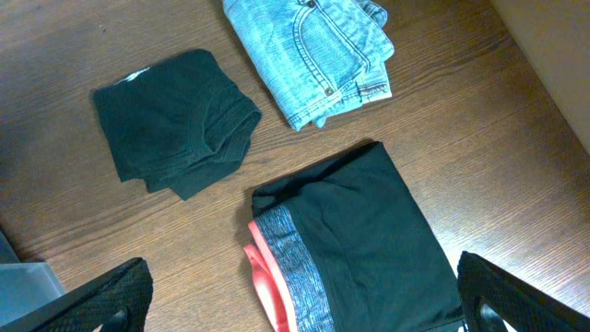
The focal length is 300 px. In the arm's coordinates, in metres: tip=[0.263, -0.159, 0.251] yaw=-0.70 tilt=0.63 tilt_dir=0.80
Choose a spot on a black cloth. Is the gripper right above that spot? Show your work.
Black cloth: pixel (361, 225)
Where the gripper would land: (281, 240)
Gap right in the picture ≈ 0.089 m
Gap up in the picture ≈ 0.015 m
Picture right, in the arm's axes = (cos(yaw), sin(yaw)) = (cos(-0.70), sin(-0.70)) = (0.765, -0.644)
Picture up, in the arm's axes = (-sin(yaw), cos(yaw)) = (0.644, 0.765)
Move = gap right * picture right + gap up * picture up = 0.089 * (0.765, -0.644) + 0.015 * (0.644, 0.765) = (0.078, -0.046) m
New position = tip + move = (0.263, -0.159) + (0.078, -0.046) = (0.341, -0.205) m
Length of the move = sqrt(0.078^2 + (-0.046)^2) = 0.091 m
Lined up (within 0.02 m)? 0.091 >= 0.02, so no
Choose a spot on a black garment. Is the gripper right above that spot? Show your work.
Black garment: pixel (179, 116)
Where the gripper would land: (281, 240)
Gap right in the picture ≈ -0.117 m
Gap up in the picture ≈ 0.133 m
Picture right, in the arm's axes = (cos(yaw), sin(yaw)) = (cos(-0.70), sin(-0.70)) = (0.765, -0.644)
Picture up, in the arm's axes = (-sin(yaw), cos(yaw)) = (0.644, 0.765)
Move = gap right * picture right + gap up * picture up = -0.117 * (0.765, -0.644) + 0.133 * (0.644, 0.765) = (-0.004, 0.177) m
New position = tip + move = (0.263, -0.159) + (-0.004, 0.177) = (0.259, 0.018) m
Length of the move = sqrt((-0.004)^2 + 0.177^2) = 0.177 m
Lined up (within 0.02 m)? 0.177 >= 0.02, so no
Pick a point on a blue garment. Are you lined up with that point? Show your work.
Blue garment: pixel (318, 45)
Where the gripper would land: (281, 240)
Gap right in the picture ≈ 0.040 m
Gap up in the picture ≈ 0.222 m
Picture right, in the arm's axes = (cos(yaw), sin(yaw)) = (cos(-0.70), sin(-0.70)) = (0.765, -0.644)
Picture up, in the arm's axes = (-sin(yaw), cos(yaw)) = (0.644, 0.765)
Move = gap right * picture right + gap up * picture up = 0.040 * (0.765, -0.644) + 0.222 * (0.644, 0.765) = (0.174, 0.144) m
New position = tip + move = (0.263, -0.159) + (0.174, 0.144) = (0.437, -0.015) m
Length of the move = sqrt(0.174^2 + 0.144^2) = 0.226 m
Lined up (within 0.02 m)? 0.226 >= 0.02, so no
